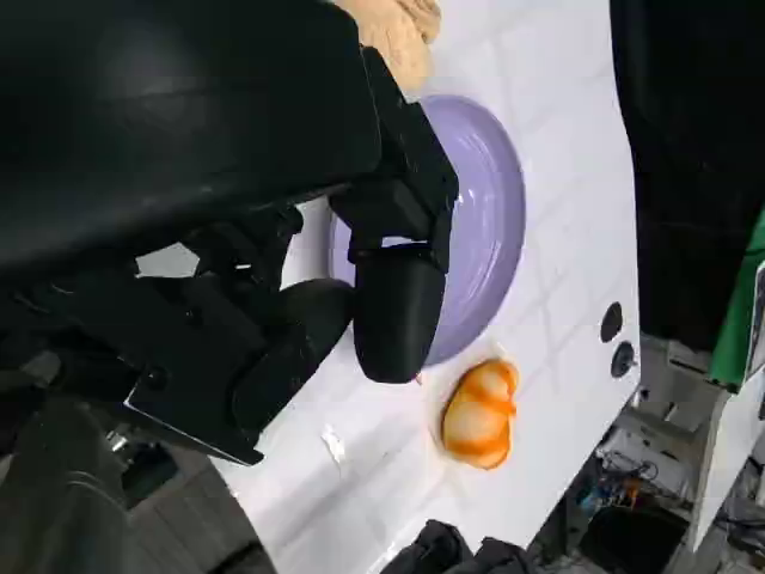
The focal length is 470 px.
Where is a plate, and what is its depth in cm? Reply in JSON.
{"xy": [493, 226], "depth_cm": 39.5}
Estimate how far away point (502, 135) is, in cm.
35.3
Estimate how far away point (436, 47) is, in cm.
33.0
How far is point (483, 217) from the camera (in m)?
0.39
